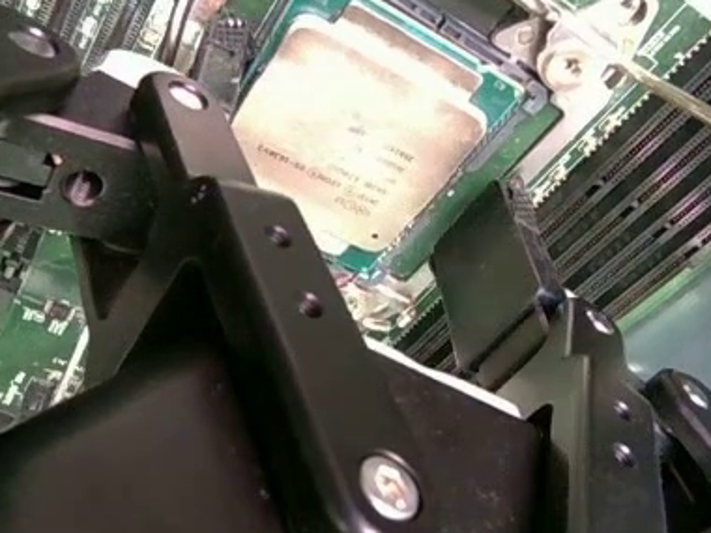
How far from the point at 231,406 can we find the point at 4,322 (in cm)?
12.7

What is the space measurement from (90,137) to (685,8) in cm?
10.4

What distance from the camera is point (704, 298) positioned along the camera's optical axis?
0.18m

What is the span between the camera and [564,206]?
6.31 inches

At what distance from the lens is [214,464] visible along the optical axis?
0.232ft

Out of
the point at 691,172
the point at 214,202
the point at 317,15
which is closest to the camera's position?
the point at 214,202

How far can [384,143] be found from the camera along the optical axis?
14.2 centimetres

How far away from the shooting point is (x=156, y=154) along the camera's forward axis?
10.8 cm

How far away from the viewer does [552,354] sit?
12.1cm

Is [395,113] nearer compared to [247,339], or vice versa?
[247,339]

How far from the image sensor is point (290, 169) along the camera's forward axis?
145 millimetres

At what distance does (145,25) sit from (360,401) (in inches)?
3.42

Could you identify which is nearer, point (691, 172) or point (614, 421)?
point (614, 421)

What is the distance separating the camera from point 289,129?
13.9 cm

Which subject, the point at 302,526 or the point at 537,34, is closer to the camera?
the point at 302,526

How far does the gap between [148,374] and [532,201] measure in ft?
0.34

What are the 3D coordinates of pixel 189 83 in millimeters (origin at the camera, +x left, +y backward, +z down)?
(27, -119, -30)

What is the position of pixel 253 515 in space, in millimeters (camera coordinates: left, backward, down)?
(10, -68, 23)

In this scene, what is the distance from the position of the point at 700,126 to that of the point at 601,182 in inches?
0.82

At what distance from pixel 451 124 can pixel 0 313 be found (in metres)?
0.12

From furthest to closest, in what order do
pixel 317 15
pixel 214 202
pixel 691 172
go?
pixel 691 172 → pixel 317 15 → pixel 214 202

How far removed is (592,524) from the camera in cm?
8.2

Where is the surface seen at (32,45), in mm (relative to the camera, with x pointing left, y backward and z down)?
(46, -103, -31)
